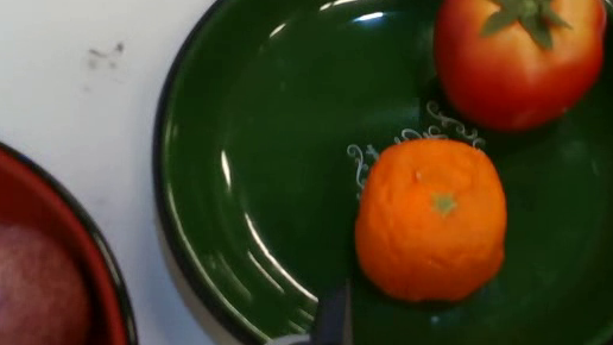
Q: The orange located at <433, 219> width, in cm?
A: 5.8 centimetres.
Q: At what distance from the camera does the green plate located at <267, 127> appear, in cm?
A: 33.5 centimetres.
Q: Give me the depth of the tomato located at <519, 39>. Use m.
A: 0.287 metres.
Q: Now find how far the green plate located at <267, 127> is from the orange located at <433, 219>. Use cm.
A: 10.6 centimetres.
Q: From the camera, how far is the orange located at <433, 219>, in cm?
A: 26.7 centimetres.
